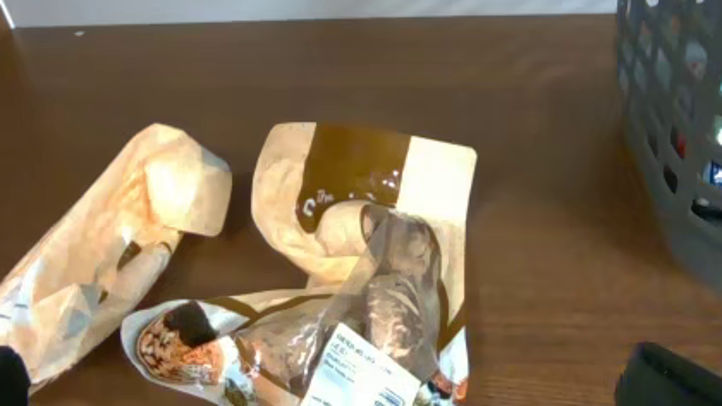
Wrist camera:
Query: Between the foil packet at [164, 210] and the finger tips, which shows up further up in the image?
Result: The foil packet at [164, 210] is further up in the image.
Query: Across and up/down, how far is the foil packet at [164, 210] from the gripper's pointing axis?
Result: The gripper should go 107 mm left and 90 mm down.
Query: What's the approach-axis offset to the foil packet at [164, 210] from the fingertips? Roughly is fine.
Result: Something like 220 mm.
